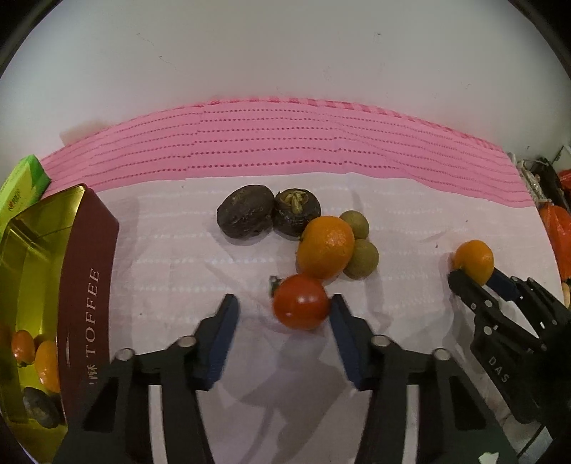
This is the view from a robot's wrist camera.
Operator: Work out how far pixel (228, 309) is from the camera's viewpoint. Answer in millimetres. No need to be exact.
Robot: 104
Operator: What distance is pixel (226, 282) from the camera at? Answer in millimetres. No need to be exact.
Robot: 138
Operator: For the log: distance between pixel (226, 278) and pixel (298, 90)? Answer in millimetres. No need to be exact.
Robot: 255
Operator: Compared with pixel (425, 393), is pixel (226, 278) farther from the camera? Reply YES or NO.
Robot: YES
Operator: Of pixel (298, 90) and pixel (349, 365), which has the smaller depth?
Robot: pixel (349, 365)
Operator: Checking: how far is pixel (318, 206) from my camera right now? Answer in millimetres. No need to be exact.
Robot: 153
